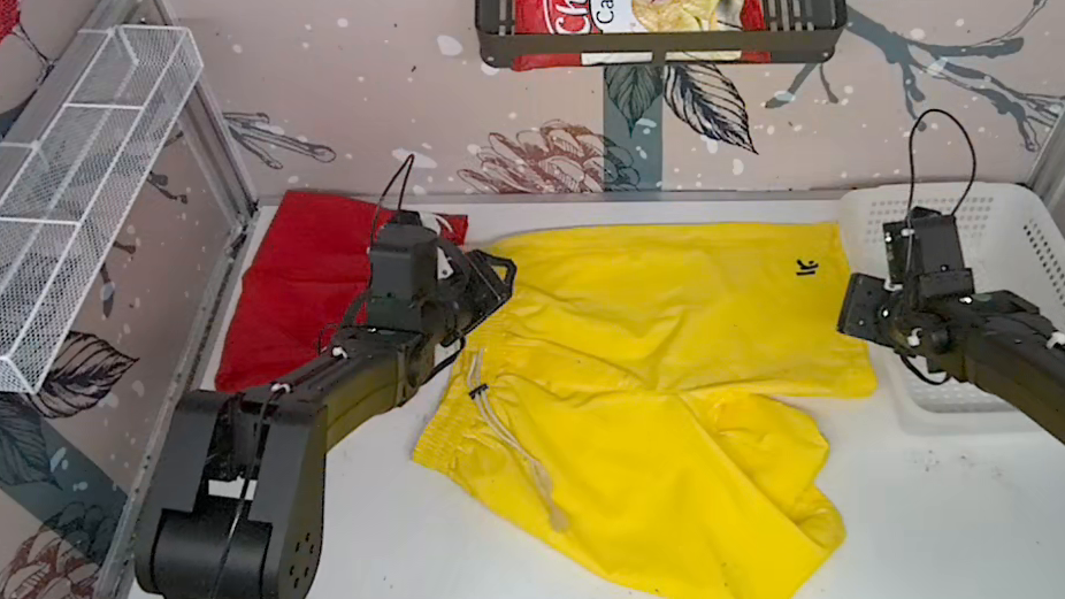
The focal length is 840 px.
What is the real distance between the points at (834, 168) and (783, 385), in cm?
42.8
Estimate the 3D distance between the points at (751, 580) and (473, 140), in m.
0.718
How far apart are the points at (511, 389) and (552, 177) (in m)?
0.391
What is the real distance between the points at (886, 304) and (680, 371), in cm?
27.4
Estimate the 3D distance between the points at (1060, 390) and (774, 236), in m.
0.634
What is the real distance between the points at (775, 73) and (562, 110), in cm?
30.2
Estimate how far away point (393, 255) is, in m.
0.759
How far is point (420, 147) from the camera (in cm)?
123.7
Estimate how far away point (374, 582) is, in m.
0.875
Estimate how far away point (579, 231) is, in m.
1.219
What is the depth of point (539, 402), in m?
0.989
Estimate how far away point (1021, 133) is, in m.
1.225
